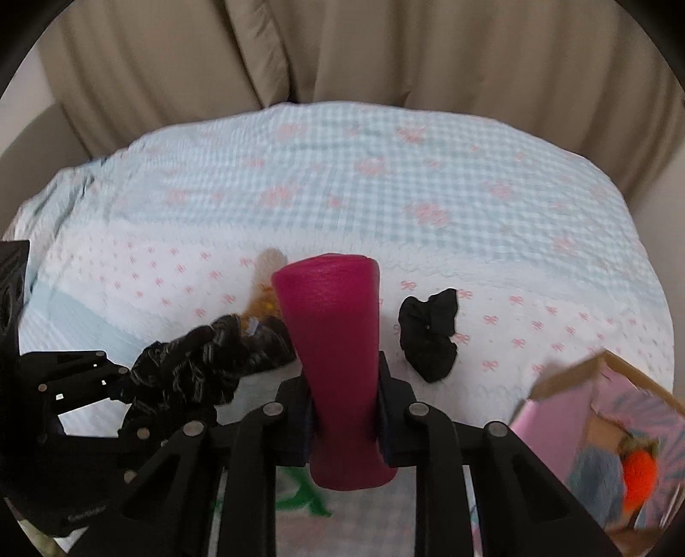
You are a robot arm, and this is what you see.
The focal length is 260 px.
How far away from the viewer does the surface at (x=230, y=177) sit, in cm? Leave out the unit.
35.5
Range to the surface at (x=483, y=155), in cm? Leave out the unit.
33.2
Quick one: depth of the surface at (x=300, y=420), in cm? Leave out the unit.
7.4
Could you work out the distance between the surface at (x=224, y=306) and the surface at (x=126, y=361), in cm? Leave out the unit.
14.9
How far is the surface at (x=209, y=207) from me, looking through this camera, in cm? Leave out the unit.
33.3
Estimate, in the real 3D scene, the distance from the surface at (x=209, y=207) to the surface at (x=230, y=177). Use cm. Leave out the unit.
6.2
